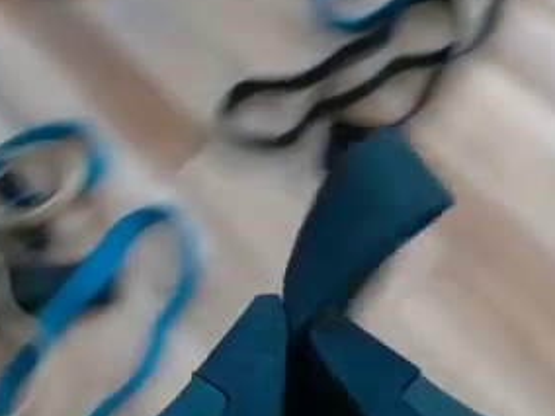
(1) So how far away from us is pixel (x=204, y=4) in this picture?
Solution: ~39.7 centimeters.
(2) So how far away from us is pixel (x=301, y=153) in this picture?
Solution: ~35.5 centimeters.
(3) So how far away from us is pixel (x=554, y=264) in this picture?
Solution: ~32.1 centimeters.
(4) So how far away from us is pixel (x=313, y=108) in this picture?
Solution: ~35.7 centimeters.
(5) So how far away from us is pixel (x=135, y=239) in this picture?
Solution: ~34.9 centimeters.
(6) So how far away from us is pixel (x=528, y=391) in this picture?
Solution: ~30.2 centimeters.
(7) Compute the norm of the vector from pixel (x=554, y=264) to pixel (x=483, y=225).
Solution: ~3.8 centimeters.
